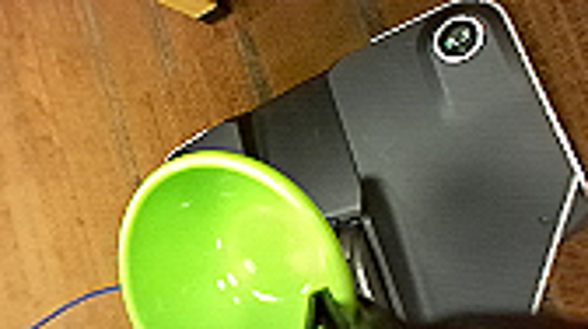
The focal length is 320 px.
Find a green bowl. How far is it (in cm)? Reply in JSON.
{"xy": [232, 253], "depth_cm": 16.6}
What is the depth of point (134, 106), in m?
1.12
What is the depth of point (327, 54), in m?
0.77
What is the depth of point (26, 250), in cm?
162.1
